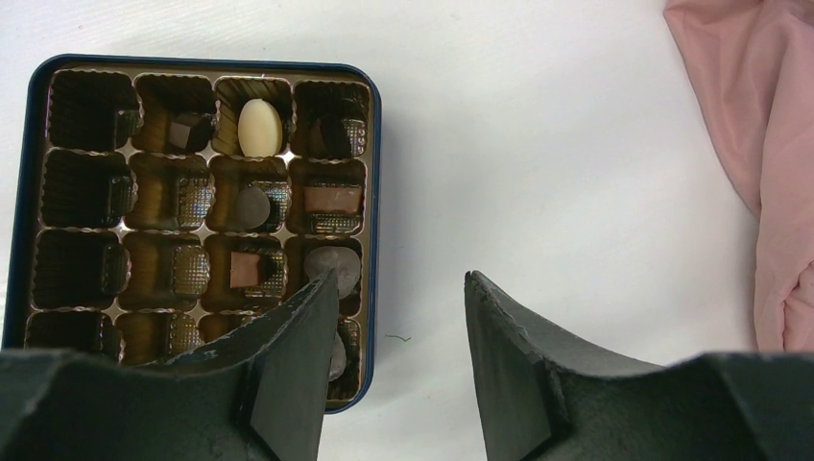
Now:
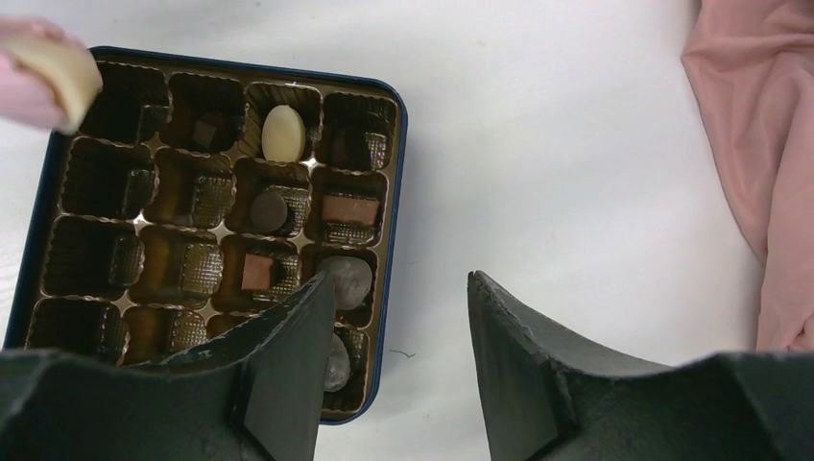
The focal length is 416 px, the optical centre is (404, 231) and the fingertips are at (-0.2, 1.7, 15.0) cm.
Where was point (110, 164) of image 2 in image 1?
[88, 174]
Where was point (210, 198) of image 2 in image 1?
[193, 199]
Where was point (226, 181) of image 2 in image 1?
[207, 180]
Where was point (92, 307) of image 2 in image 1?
[87, 317]
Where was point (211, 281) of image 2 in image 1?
[202, 282]
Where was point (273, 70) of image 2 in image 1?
[238, 64]
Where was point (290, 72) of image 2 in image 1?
[256, 64]
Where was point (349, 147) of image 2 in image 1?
[327, 136]
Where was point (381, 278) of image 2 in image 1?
[367, 265]
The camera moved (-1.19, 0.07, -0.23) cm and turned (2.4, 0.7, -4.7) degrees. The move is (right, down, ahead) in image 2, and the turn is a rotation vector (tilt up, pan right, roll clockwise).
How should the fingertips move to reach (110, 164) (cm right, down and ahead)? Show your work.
Same point in image 1: (88, 174)
Lens distortion: small
Corrected for the turn = (88, 174) rotated by (-2.4, -0.7, 4.7) degrees = (87, 165)
Parallax in x = 87 − 110 = -23 px
Pixels from centre = 87 − 404 = -317 px
Depth = (focal length × move right − pixels from centre × move ahead) ÷ parallax = (416 × (-1.19) − (-317) × (-0.23)) ÷ (-23) = (-495.04 − 72.91) ÷ (-23) = -567.95 ÷ (-23) = 24.7 cm
Right of the camera = (x − centre x) × depth ÷ focal length = (110 − 404) × 24.7 ÷ 416 = -17.5 cm
Down from the camera = (y − centre y) × depth ÷ focal length = (164 − 231) × 24.7 ÷ 416 = -4.0 cm
Offset = (right, down, depth) − fingertips = (-17.5, -4.0, 24.7) − (-0.2, 1.7, 15.0) = (-17.3, -5.7, 9.7) cm
Between the fingers? no
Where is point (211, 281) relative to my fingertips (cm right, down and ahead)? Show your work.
Same point in image 1: (202, 282)
Lens distortion: small
Corrected for the turn = (202, 282) rotated by (-2.4, -0.7, 4.7) degrees = (190, 283)
Parallax in x = 190 − 211 = -21 px
Pixels from centre = 190 − 404 = -214 px
Depth = (focal length × move right − pixels from centre × move ahead) ÷ parallax = (416 × (-1.19) − (-214) × (-0.23)) ÷ (-21) = (-495.04 − 49.22) ÷ (-21) = -544.26 ÷ (-21) = 25.9 cm
Right of the camera = (x − centre x) × depth ÷ focal length = (211 − 404) × 25.9 ÷ 416 = -12.0 cm
Down from the camera = (y − centre y) × depth ÷ focal length = (281 − 231) × 25.9 ÷ 416 = 3.1 cm
Offset = (right, down, depth) − fingertips = (-12.0, 3.1, 25.9) − (-0.2, 1.7, 15.0) = (-11.8, 1.4, 10.9) cm
Between the fingers? no
